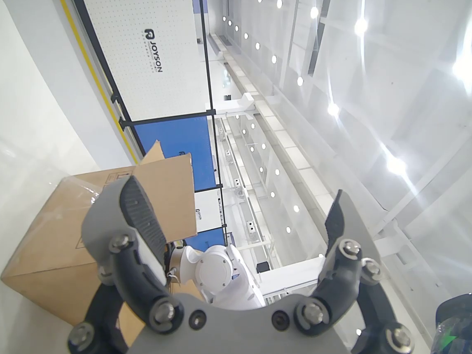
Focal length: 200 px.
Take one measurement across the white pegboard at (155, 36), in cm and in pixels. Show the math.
Physical size ≈ 93.5 cm
Opposite edges: (101, 45), (195, 30)
Apparent size = √((195 − 101)² + (45 − 30)²) = 95 px
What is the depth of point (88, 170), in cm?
51.3
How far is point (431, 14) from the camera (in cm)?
200.4
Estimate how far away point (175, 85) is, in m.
2.27
